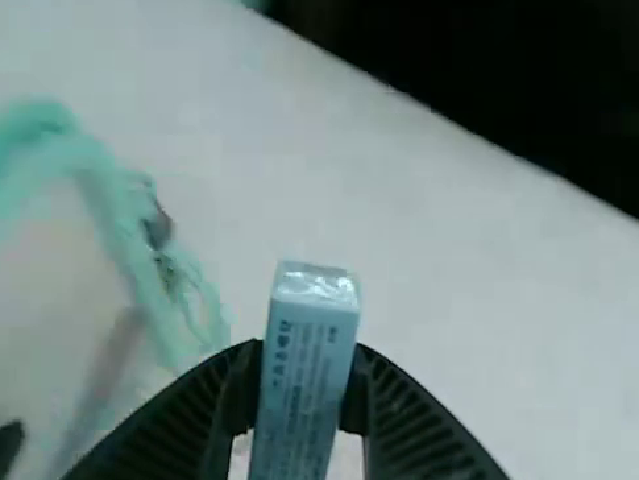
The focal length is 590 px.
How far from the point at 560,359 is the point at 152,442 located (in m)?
0.34

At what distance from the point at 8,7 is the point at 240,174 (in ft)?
0.73

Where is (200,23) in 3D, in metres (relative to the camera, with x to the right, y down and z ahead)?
(-0.090, -0.165, 0.459)

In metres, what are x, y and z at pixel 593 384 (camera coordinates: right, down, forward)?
(0.172, 0.091, 0.371)

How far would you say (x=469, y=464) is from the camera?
0.09m

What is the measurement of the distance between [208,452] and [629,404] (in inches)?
13.82

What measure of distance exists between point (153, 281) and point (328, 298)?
267mm

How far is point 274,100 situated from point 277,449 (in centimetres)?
33.8

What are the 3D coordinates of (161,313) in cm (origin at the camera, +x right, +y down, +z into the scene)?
(-9.6, 4.5, 36.0)

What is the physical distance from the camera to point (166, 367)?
1.135 ft

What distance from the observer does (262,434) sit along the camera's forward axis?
134mm

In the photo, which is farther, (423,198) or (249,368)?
(423,198)

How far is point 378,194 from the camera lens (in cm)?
41.3

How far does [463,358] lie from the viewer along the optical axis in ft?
1.21

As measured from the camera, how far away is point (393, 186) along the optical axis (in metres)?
0.42

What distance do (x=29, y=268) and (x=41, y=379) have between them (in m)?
0.07

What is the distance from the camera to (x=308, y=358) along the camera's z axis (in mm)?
126

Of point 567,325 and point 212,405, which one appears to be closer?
point 212,405

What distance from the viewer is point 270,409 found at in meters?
0.13

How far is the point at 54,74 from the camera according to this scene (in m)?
0.43

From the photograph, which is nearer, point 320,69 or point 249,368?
point 249,368
